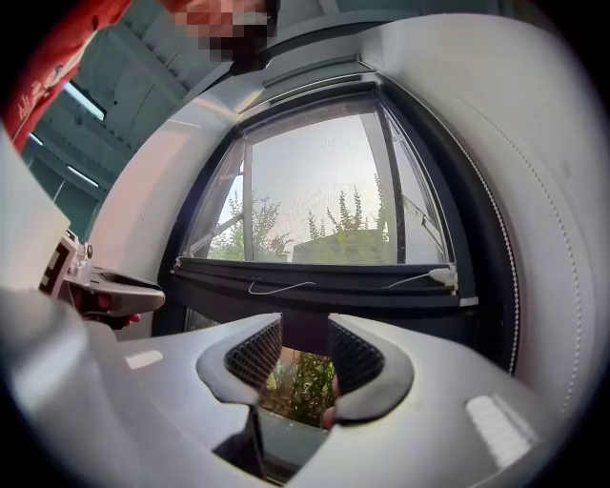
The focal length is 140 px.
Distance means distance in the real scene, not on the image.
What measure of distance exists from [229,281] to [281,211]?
440 mm

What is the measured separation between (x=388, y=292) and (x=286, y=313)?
14.9 cm

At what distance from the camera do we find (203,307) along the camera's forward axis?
283 millimetres

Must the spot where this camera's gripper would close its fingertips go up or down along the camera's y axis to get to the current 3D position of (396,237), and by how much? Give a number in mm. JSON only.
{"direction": "up", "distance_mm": 76}

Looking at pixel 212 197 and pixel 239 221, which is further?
pixel 239 221

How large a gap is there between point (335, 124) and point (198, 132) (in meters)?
0.592

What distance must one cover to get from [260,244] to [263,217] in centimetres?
12.9

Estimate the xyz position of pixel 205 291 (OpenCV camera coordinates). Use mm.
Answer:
(-228, 109, 292)

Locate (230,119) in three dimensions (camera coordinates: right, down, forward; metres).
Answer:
(-0.382, -0.653, 0.571)

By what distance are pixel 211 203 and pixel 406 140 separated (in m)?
0.668

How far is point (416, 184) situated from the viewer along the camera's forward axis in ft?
1.079

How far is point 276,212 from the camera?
2.127ft

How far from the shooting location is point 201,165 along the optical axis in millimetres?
477

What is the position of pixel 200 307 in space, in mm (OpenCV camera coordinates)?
(-244, 150, 287)

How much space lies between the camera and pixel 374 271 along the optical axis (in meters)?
0.185

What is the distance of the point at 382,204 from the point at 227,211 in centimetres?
65.5

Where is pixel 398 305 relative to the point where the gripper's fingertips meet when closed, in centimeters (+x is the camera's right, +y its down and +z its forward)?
(12.9, 2.5, 5.1)

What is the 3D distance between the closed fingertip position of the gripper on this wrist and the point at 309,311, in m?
0.103

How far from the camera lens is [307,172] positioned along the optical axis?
0.593 meters

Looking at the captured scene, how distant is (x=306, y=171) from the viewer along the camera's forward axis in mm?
595

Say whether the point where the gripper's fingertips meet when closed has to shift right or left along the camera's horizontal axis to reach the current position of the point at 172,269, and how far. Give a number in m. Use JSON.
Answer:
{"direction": "left", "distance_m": 0.406}

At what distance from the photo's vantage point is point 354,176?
0.528 metres

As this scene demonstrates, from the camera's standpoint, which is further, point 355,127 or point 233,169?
point 233,169

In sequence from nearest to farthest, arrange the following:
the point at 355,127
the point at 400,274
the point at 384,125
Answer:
1. the point at 400,274
2. the point at 384,125
3. the point at 355,127

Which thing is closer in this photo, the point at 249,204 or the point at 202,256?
the point at 202,256

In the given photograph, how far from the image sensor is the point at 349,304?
0.180m

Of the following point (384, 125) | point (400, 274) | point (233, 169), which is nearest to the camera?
point (400, 274)
